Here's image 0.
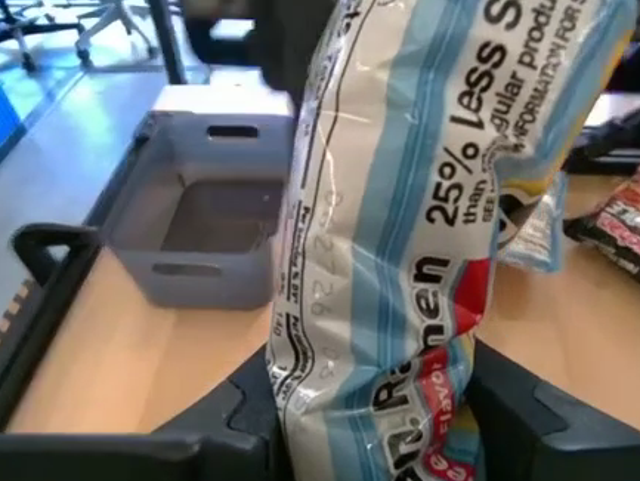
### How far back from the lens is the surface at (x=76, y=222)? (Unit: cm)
177.7cm

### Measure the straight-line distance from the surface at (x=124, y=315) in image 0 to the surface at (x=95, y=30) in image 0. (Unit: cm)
292.1cm

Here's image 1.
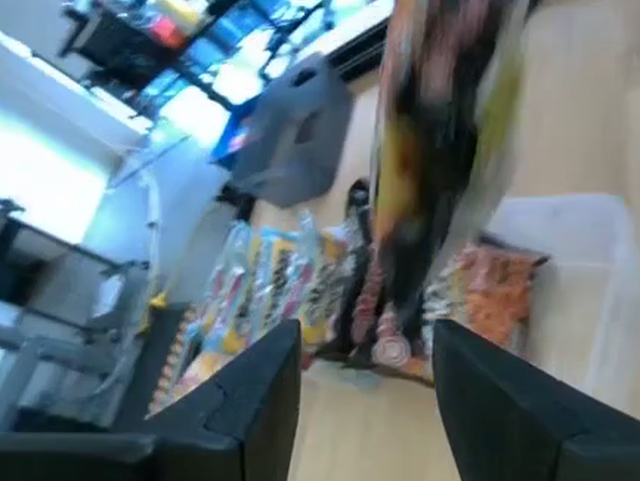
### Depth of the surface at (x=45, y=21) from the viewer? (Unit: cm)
324.8cm

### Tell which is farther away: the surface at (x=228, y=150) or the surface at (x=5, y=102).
The surface at (x=5, y=102)

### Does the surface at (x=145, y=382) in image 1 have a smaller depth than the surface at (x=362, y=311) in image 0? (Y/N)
N

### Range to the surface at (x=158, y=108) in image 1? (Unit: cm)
449.0cm

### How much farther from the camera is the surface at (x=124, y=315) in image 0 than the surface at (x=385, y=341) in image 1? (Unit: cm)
10.8cm

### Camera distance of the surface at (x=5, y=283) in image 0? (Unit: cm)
157.6cm

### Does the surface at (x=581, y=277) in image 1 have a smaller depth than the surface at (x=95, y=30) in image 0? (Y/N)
Y

